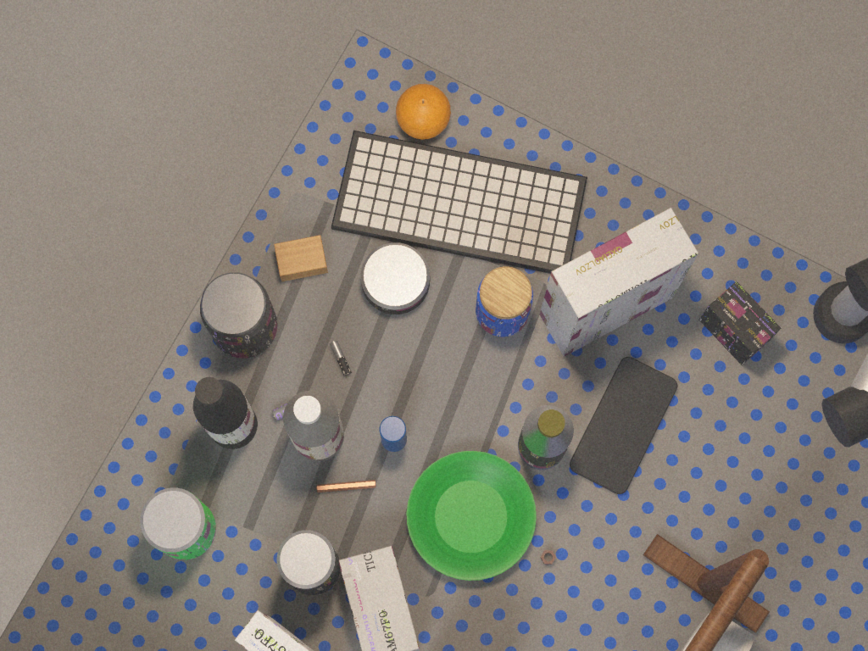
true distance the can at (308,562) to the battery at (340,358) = 1 ft.
